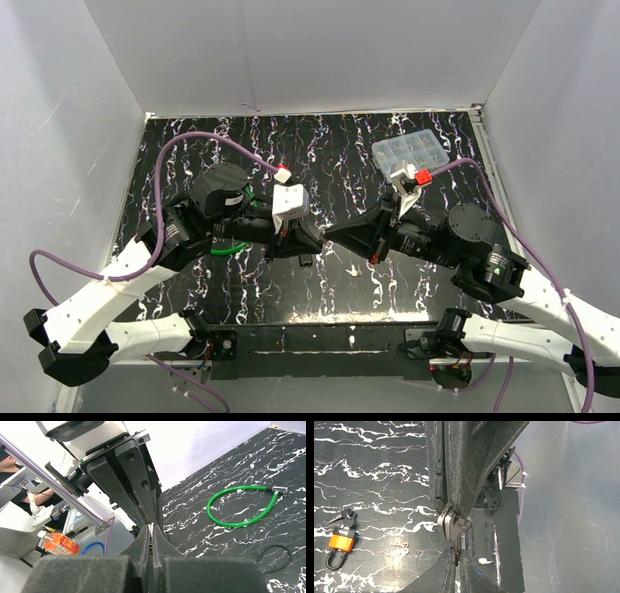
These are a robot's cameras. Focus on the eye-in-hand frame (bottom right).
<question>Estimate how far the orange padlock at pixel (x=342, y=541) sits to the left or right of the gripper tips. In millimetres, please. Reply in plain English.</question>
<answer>For the orange padlock at pixel (x=342, y=541): 235 mm left.</answer>
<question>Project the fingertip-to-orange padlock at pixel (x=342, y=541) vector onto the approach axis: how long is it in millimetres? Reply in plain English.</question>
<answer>Estimated 185 mm.</answer>
